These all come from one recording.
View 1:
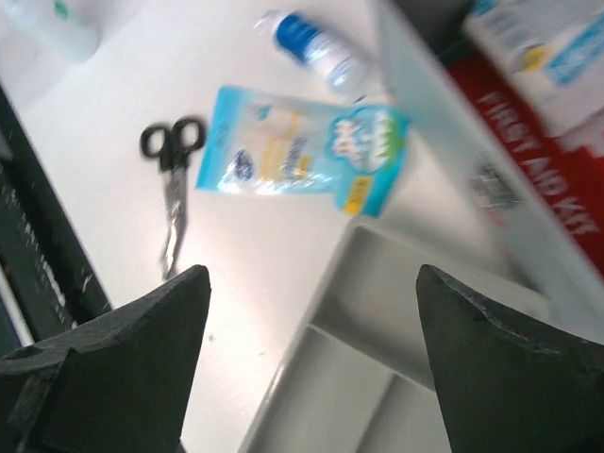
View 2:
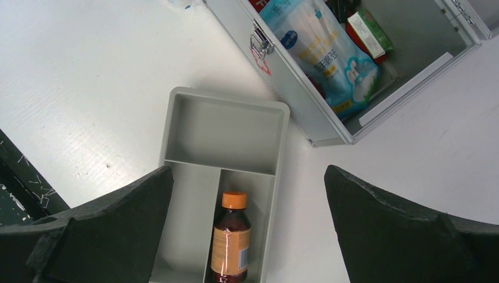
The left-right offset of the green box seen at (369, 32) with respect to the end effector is 6 in right.
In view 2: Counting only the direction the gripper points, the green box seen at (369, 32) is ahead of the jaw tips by 8 in.
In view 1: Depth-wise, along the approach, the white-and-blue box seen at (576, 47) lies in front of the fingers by 6 in.
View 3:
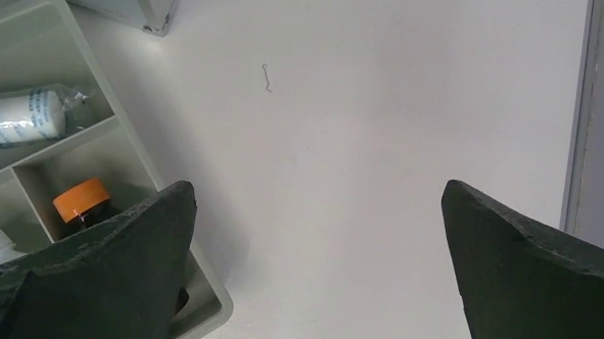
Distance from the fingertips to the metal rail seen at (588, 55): 15 in.
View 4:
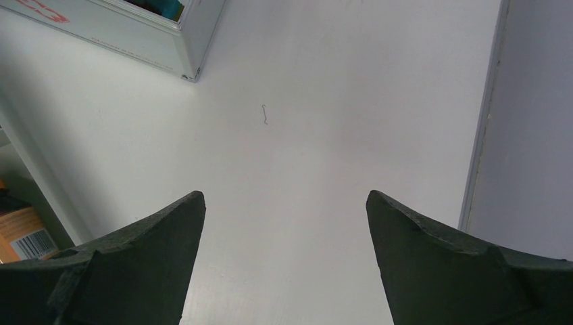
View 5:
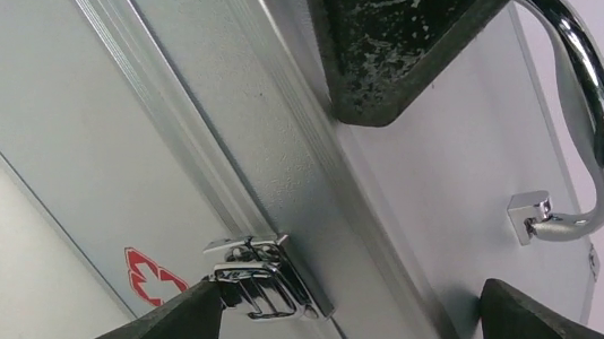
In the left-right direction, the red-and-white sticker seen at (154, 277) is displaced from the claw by 3 in left.
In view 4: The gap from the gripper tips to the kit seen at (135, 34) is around 7 in.
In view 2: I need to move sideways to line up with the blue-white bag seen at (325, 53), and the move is 3 in right.
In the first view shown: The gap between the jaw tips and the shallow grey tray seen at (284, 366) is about 7 in.
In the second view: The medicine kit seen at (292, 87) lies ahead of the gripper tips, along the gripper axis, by 5 in.
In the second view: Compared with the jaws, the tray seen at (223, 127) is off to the left.
